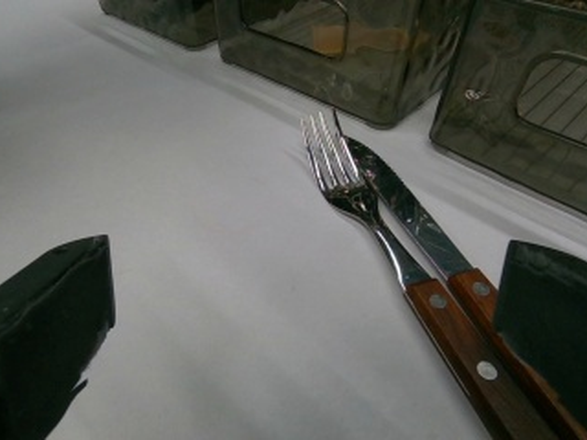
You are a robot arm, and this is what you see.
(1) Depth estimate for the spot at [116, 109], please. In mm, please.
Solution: 254
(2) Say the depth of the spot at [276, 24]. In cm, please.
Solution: 24.1
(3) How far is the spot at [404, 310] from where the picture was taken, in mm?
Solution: 153
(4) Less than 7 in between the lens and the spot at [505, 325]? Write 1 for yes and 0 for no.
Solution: 1
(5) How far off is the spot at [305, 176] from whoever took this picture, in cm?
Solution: 20.5
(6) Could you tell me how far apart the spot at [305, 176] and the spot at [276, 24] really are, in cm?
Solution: 10.4
